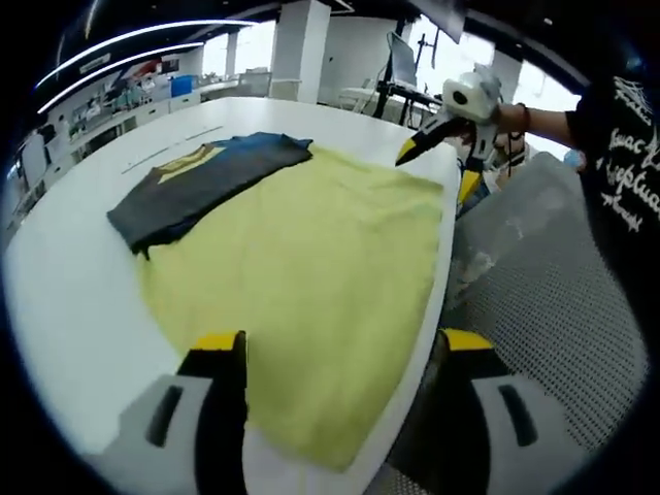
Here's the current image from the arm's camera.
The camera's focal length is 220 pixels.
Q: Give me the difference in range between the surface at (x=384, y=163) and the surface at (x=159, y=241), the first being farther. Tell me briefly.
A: The surface at (x=384, y=163) sits 0.205 m further back.
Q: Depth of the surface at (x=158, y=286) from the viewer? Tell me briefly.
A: Close to 0.134 m.
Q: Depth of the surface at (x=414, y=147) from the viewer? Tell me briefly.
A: Roughly 0.302 m from the viewpoint.
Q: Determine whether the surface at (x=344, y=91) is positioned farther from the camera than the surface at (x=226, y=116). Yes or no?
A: yes
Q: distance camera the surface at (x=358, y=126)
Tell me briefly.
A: Maybe 0.556 m.
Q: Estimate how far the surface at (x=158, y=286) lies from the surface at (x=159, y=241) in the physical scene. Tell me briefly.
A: Just about 0.058 m.
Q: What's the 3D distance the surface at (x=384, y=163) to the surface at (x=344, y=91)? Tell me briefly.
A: Straight line: 2.194 m.
